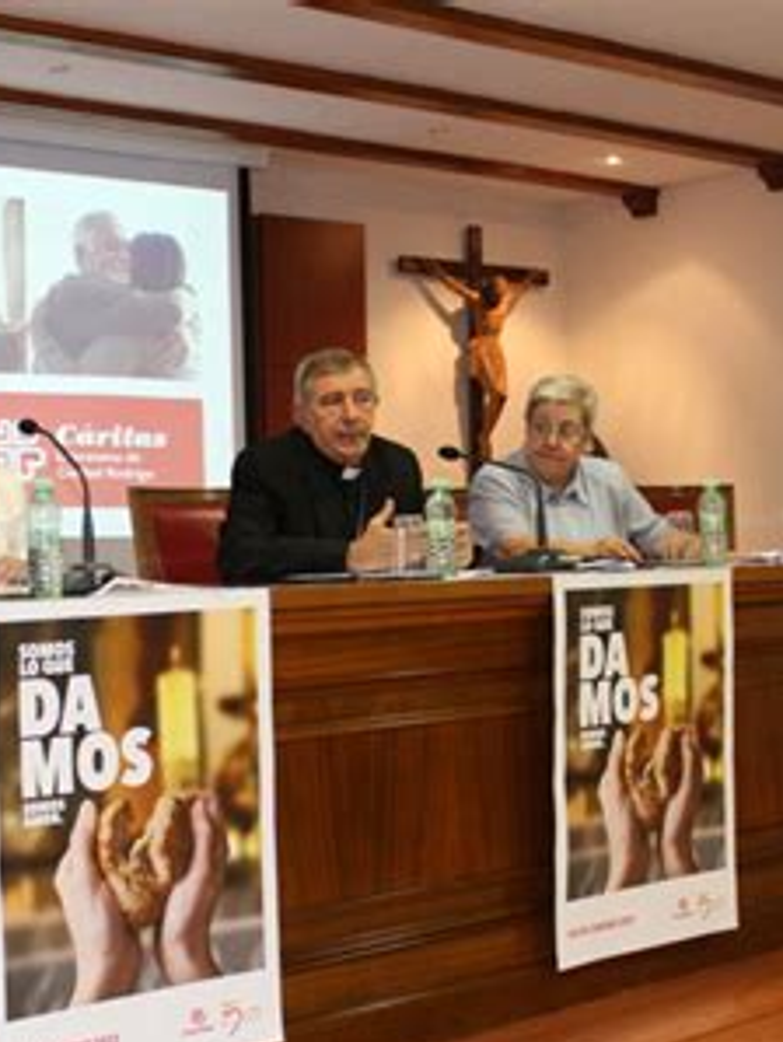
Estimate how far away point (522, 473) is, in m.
2.544
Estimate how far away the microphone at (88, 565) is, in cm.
204.3
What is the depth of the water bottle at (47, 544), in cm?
193.8
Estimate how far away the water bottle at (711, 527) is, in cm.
283.2
